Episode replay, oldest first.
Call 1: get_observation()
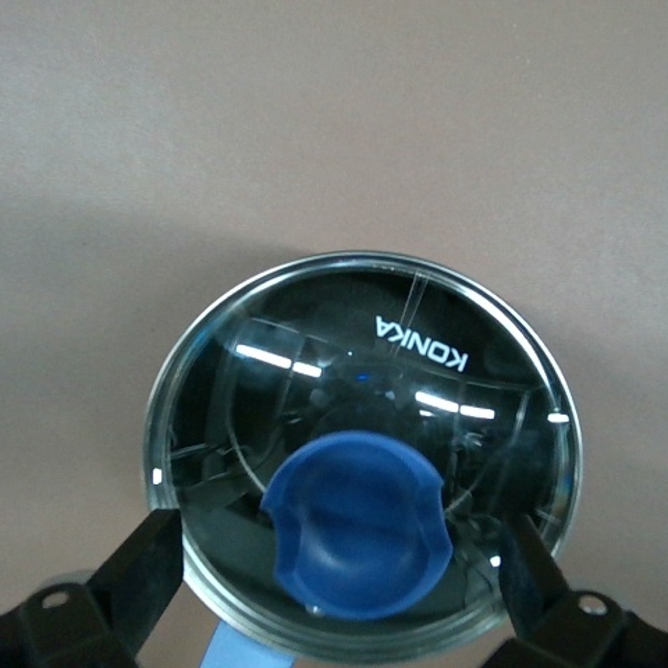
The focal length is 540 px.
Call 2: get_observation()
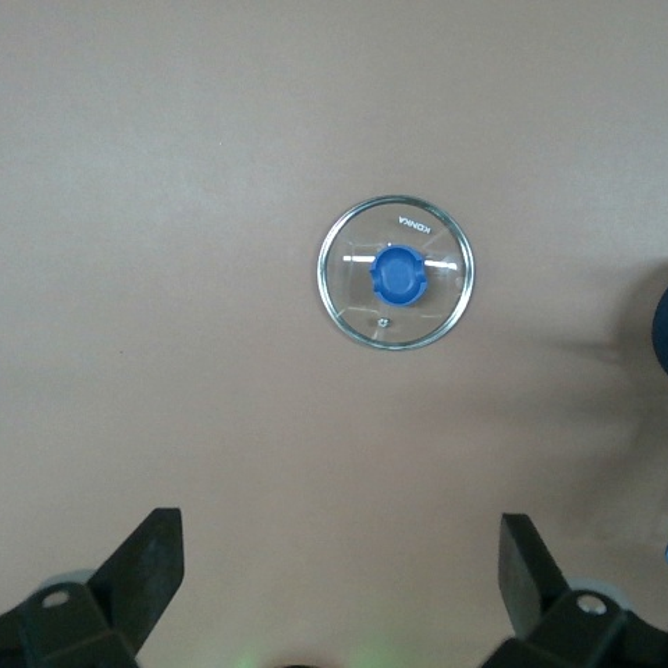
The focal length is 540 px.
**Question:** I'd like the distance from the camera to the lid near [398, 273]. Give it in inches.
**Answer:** 21 inches

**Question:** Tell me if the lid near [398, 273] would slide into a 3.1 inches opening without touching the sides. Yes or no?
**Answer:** no

